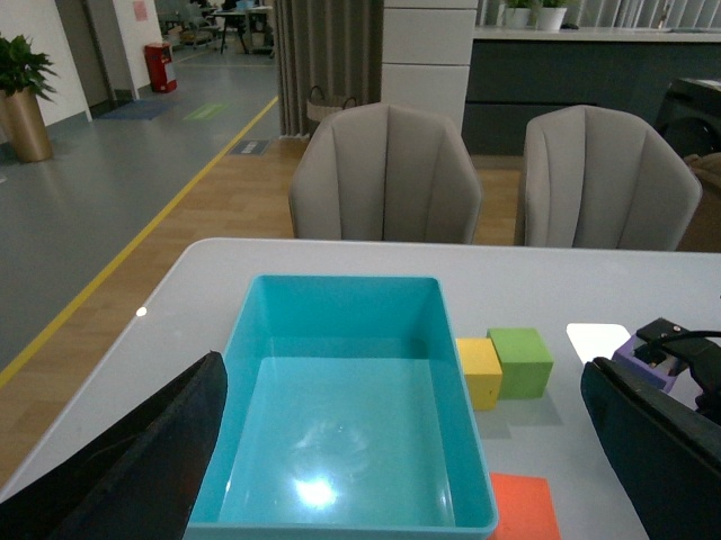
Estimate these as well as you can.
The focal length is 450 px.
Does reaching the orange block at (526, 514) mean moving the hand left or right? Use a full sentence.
Relative to my fingers, the orange block at (526, 514) is on my right.
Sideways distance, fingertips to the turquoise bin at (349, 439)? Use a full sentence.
Measured left/right from the fingertips, the turquoise bin at (349, 439) sits 2.0cm to the left.
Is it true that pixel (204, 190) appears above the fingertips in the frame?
Yes.
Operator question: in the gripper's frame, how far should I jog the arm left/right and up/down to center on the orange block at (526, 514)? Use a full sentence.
The in-plane displacement from the gripper axis to the orange block at (526, 514) amounts to 12.7cm to the right and 28.0cm down.
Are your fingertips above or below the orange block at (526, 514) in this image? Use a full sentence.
In the image, the fingertips are above the orange block at (526, 514).
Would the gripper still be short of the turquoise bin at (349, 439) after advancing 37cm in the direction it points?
No.
